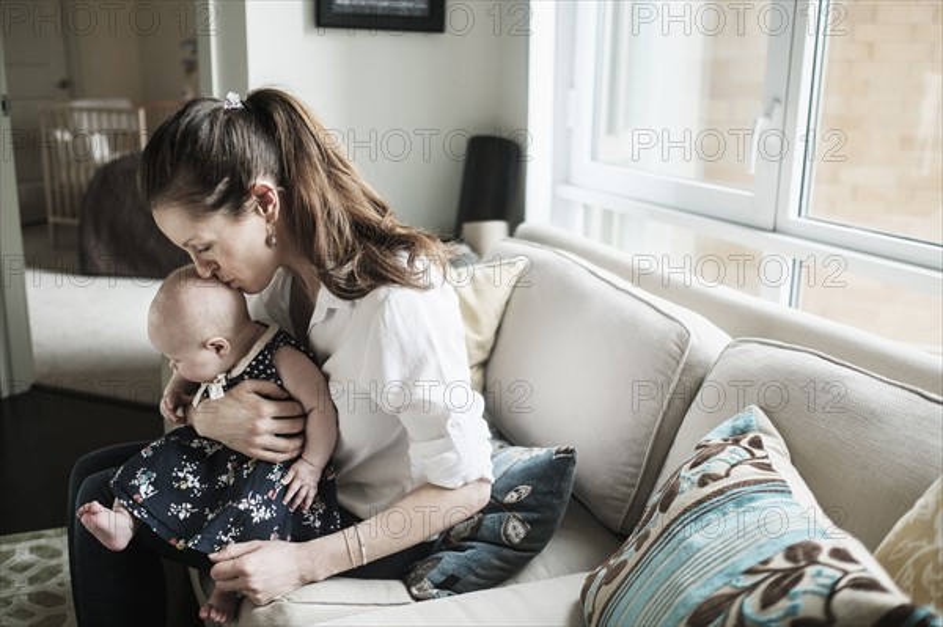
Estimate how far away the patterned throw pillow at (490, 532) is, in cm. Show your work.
Edges: (557, 447), (447, 596)
Physical size ≈ 28.7 cm
Size in pixels = √((557 − 447)² + (596 − 447)²) = 185 px
Focal length ≈ 910 px
Distance from the camera = focal length × physical size ÷ size in pixels = 910 × 28.7 ÷ 185 = 141.2 cm
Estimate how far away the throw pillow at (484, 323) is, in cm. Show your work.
Edges: (521, 255), (474, 389)
Physical size ≈ 30.8 cm
Size in pixels = √((521 − 474)² + (389 − 255)²) = 142 px
Distance from the camera = focal length × physical size ÷ size in pixels = 910 × 30.8 ÷ 142 = 197.4 cm
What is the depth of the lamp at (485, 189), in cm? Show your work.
Edges: (494, 134), (480, 258)
Physical size ≈ 39.5 cm
Size in pixels = √((494 − 480)² + (258 − 134)²) = 125 px
Distance from the camera = focal length × physical size ÷ size in pixels = 910 × 39.5 ÷ 125 = 287.6 cm
